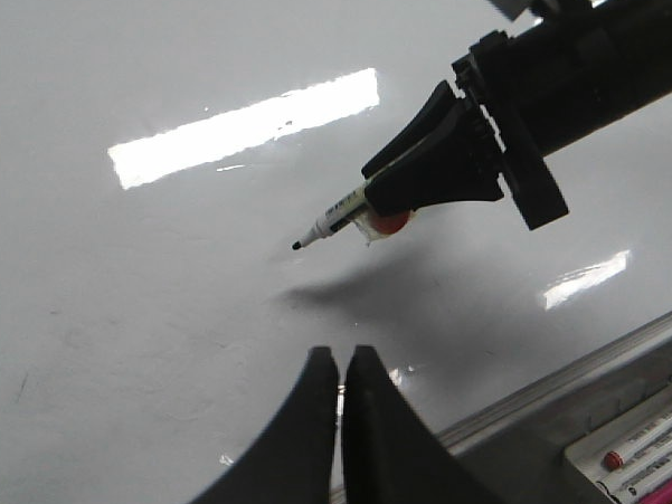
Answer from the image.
What is the depth value of the marker @ 336,220 in inches?
12.4
For this image, determine the depth of the whiteboard @ 152,320. Measure in inches.
13.4
For pixel 371,86 and pixel 8,239, how much farther from the camera is the first in inches?
4.2
What distance separates pixel 408,388 from the camera in inches?
14.6
Could you check if pixel 546,416 is closer to the camera than 9.6 inches? Write 1 for yes and 0 for no.
0
